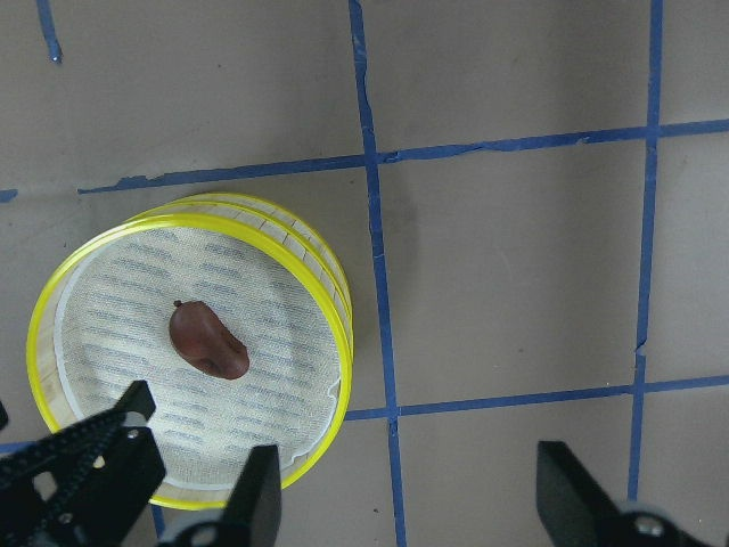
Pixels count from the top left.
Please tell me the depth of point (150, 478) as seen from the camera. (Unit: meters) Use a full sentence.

The distance from the camera to point (150, 478) is 0.242 m.

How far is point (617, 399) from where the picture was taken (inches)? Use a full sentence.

The depth of point (617, 399) is 19.9 in.

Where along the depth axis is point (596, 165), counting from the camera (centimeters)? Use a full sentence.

From where the picture was taken, point (596, 165) is about 44.8 cm away.

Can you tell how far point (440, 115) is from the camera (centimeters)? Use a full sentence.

The camera sees point (440, 115) at a depth of 43.6 cm.

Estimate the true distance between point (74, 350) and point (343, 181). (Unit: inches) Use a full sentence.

Taking depth into account, point (74, 350) and point (343, 181) are 9.6 in apart.

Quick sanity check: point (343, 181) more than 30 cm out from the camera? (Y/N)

Y

